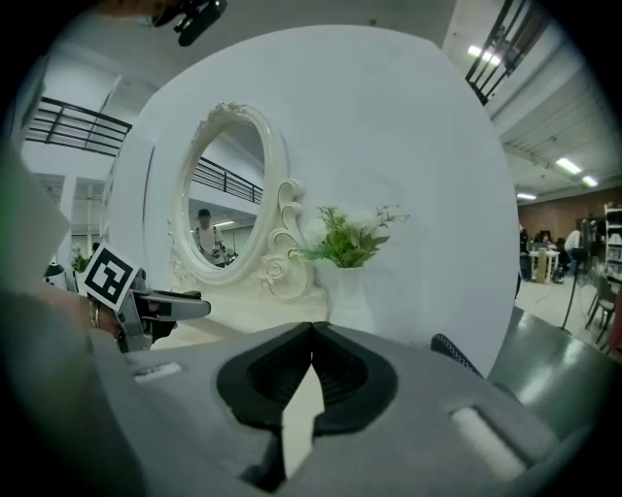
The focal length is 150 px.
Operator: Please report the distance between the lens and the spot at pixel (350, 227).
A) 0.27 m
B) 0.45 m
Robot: A
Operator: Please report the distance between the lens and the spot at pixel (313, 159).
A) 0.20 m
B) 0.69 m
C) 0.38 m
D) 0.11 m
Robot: C
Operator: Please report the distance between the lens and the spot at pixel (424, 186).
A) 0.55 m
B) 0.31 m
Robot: B
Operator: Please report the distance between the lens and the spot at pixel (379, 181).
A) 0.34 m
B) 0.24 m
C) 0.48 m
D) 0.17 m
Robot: A
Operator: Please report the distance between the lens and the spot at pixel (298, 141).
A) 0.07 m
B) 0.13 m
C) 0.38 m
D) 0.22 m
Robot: C
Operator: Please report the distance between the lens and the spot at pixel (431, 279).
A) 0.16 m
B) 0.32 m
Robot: B
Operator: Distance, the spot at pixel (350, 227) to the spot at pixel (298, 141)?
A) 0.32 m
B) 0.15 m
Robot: A
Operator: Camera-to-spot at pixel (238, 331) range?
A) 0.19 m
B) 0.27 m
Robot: B
